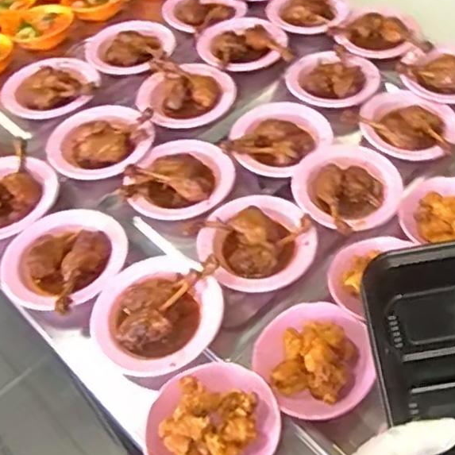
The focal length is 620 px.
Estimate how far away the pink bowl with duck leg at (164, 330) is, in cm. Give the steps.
Edges: (90, 316), (223, 316)
Actual size: about 15.5 cm
Apparent size = 223 - 90 = 133 px
Depth = focal length * actual size / apparent size = 620 * 15.5 / 133 = 72.3 cm
